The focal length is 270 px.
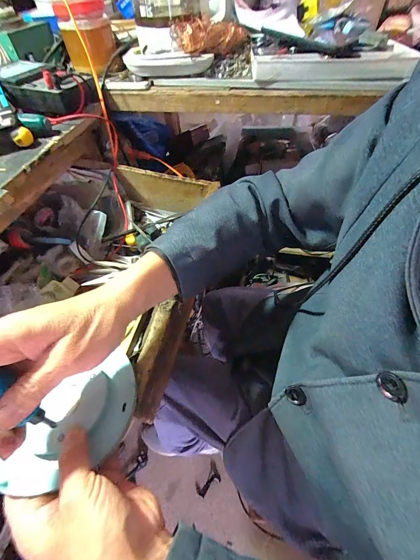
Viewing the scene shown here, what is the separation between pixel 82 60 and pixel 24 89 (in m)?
0.251

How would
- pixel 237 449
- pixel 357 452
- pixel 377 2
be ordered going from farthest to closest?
1. pixel 377 2
2. pixel 237 449
3. pixel 357 452

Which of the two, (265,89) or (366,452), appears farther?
(265,89)

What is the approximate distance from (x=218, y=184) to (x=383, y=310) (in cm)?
37.6

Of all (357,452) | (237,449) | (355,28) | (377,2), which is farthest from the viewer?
(377,2)

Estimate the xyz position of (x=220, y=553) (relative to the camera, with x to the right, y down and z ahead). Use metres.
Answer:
(0.008, 0.209, 0.204)

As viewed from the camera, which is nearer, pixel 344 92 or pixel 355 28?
pixel 344 92

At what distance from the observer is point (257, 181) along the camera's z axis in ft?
1.101

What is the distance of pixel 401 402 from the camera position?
0.627 ft

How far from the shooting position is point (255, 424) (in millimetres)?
396

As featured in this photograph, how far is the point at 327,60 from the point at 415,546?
59.6cm

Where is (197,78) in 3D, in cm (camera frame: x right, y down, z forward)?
(-2.2, -36.9, 48.8)

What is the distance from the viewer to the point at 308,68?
1.454 feet

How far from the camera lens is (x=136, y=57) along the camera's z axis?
49.2cm

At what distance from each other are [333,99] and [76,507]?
0.605 m

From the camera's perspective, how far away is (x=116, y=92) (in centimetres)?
51.3

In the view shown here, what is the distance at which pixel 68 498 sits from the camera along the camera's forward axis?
192 millimetres

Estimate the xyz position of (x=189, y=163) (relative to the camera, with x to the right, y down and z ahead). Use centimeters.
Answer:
(-7.2, -41.2, 94.1)

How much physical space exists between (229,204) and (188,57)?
0.353m

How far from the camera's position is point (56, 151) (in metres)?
0.422

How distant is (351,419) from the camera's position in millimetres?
209

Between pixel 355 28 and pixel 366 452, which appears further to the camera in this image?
pixel 355 28

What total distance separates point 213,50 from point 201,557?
68.9cm
